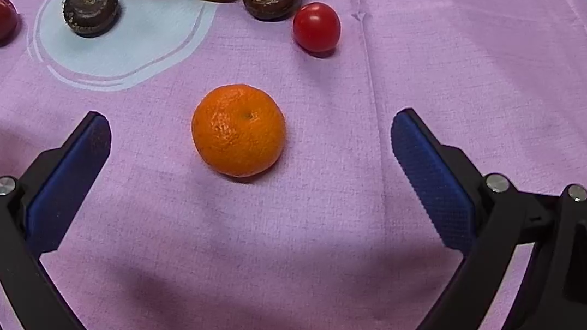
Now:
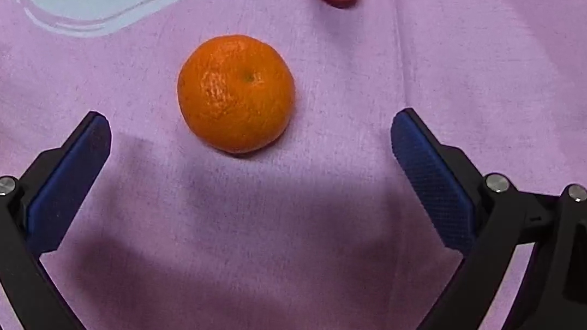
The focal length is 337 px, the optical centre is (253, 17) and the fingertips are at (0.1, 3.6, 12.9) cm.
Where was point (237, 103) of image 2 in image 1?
[240, 135]
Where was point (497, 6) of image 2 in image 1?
[459, 42]
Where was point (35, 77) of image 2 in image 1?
[62, 126]
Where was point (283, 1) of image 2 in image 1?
[273, 56]
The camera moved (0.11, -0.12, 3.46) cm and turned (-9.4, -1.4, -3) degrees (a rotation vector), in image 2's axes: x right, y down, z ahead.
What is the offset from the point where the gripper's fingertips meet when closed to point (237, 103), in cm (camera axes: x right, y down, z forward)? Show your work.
Same point in image 1: (240, 135)
Lens distortion: too large to triangulate
Depth ~ 11.0 cm
Right of the camera = (x - centre x) * depth / focal length = (237 - 253) * 11.0 / 337 = -0.5 cm
Down from the camera = (y - centre y) * depth / focal length = (103 - 17) * 11.0 / 337 = 2.8 cm
From the fingertips = (right, down, depth) - fingertips = (-0.5, 2.8, 11.0) - (0.1, 3.6, 12.9) = (-0.6, -0.8, -1.9) cm
Is that point where the fingertips would close? maybe
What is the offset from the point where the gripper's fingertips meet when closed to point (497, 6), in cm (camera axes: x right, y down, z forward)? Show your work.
Same point in image 1: (459, 42)
Lens distortion: too large to triangulate
Depth ~ 16.1 cm
Right of the camera ~ 14.5 cm
Down from the camera ~ -0.6 cm
From the fingertips = (right, down, depth) - fingertips = (14.5, -0.6, 16.1) - (0.1, 3.6, 12.9) = (14.4, -4.2, 3.2) cm
Is that point where the fingertips would close? no
